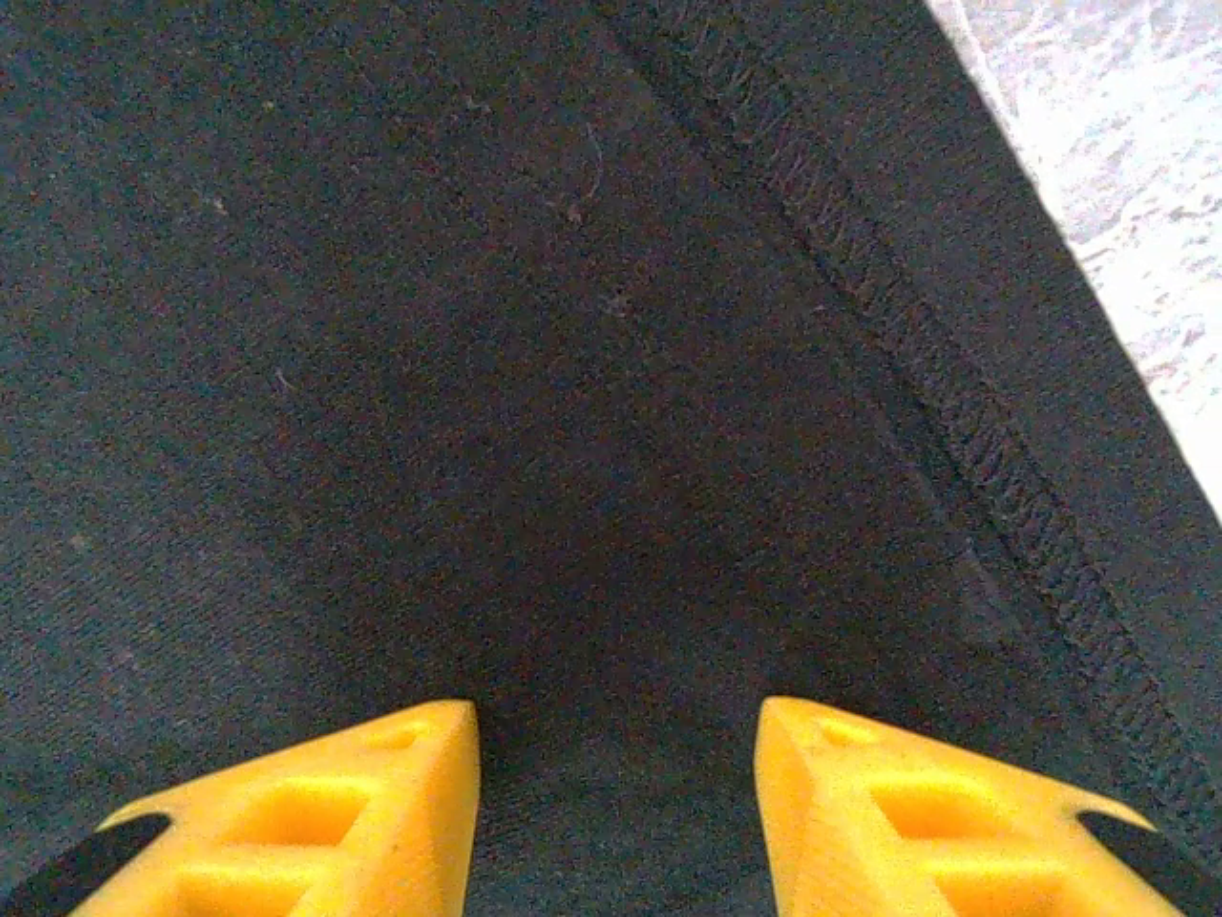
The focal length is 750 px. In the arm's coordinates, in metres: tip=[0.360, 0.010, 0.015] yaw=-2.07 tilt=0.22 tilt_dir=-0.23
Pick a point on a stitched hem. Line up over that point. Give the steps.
Stitched hem: at (917, 363)
Going straight down, the gripper lands at: (622, 730)
Gap right in the picture ≈ 0.033 m
Gap up in the picture ≈ 0.046 m
Picture right, in the arm's axes = (cos(yaw), sin(yaw)) = (cos(-2.07), sin(-2.07)) = (-0.479, -0.878)
Picture up, in the arm's axes = (-sin(yaw), cos(yaw)) = (0.878, -0.479)
Move = gap right × picture right + gap up × picture up = 0.033 × (-0.479, -0.878) + 0.046 × (0.878, -0.479) = (0.025, -0.051) m
Goal = tip + move = (0.360, 0.010) + (0.025, -0.051) = (0.385, -0.041) m
Length of the move = √(0.025² + (-0.051)²) = 0.057 m
Lined up to begin with (within 0.02 m)? 0.057 ≥ 0.02, so no
